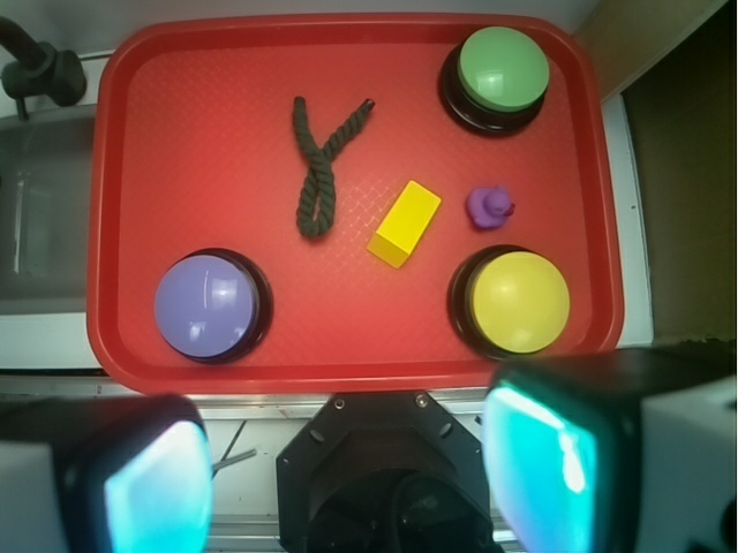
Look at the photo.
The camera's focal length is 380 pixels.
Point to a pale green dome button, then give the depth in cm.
x=502, y=69, 28.9 centimetres
